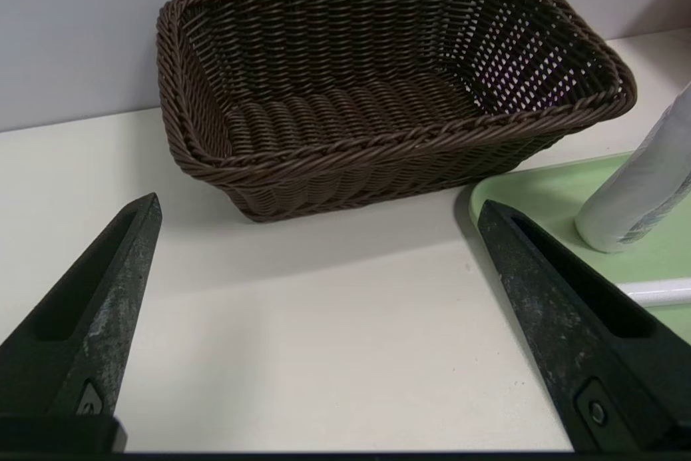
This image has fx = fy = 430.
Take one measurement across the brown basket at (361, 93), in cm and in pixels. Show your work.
Real size ~ 29.4 cm
Edge pixels: (163, 116), (605, 45)
Size in the image = sqrt((605 - 163)**2 + (116 - 45)**2) = 448 px
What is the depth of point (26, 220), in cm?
35.1
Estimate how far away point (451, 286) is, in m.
0.30
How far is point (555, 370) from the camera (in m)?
0.09
